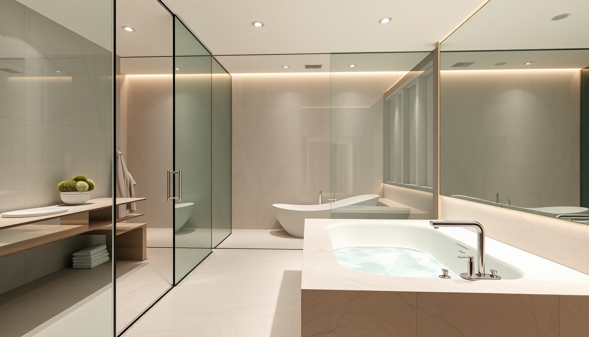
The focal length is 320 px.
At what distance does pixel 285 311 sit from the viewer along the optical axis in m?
2.56

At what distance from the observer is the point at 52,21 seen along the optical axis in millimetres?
1467

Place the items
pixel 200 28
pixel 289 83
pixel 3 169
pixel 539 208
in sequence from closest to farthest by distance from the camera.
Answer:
pixel 3 169 → pixel 539 208 → pixel 200 28 → pixel 289 83

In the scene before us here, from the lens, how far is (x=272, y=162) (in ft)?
18.0

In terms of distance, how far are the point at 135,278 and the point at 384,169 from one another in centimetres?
307

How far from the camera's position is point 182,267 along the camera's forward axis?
328cm

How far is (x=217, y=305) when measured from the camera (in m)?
2.68

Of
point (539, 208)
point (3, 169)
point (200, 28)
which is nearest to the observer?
point (3, 169)

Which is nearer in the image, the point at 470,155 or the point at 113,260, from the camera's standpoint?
the point at 113,260

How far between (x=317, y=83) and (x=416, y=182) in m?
2.53

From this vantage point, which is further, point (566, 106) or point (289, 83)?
point (289, 83)

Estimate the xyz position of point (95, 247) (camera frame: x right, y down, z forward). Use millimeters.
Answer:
(-1110, 439, 1761)

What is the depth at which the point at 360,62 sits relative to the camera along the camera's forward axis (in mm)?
3961

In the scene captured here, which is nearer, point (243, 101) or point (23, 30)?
point (23, 30)

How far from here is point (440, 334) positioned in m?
1.39

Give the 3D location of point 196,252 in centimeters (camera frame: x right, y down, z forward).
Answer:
(-114, 99, 369)

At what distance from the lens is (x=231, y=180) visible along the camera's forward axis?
5516 millimetres

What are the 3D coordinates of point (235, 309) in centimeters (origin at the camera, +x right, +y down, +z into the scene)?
(-49, 116, 260)

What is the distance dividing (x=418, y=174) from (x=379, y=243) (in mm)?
1134

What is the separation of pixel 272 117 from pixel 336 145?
6.08 feet

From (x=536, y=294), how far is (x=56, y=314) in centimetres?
224

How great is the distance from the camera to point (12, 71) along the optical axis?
1238 millimetres

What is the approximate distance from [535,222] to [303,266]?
169cm
